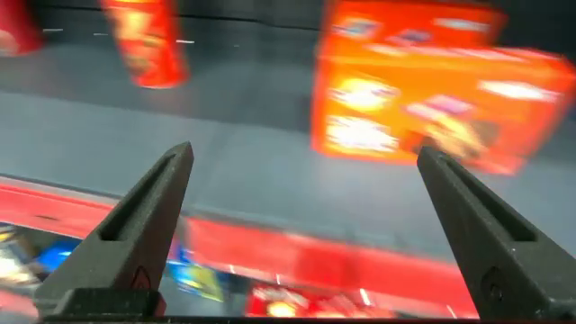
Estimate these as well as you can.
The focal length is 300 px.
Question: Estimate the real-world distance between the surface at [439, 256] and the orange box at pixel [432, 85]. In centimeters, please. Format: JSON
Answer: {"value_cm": 14.8}

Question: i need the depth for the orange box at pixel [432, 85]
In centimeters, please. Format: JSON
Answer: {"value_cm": 26.7}

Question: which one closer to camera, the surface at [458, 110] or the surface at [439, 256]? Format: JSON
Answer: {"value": "surface at [439, 256]"}

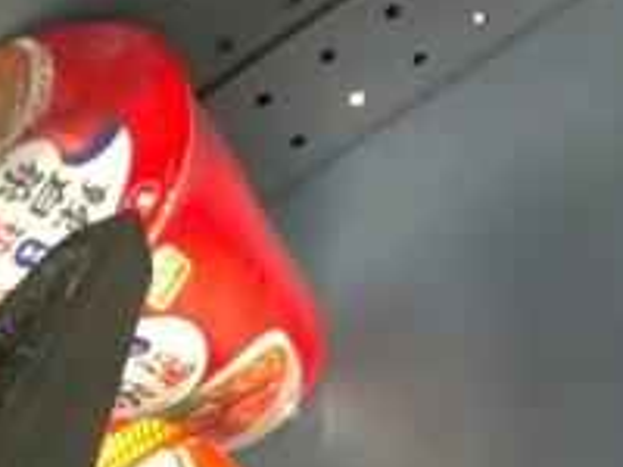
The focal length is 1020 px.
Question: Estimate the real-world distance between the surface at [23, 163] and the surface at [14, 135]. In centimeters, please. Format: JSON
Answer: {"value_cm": 1.1}

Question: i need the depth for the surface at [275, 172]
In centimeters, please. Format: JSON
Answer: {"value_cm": 35.3}

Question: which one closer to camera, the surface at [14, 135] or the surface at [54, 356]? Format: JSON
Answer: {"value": "surface at [54, 356]"}

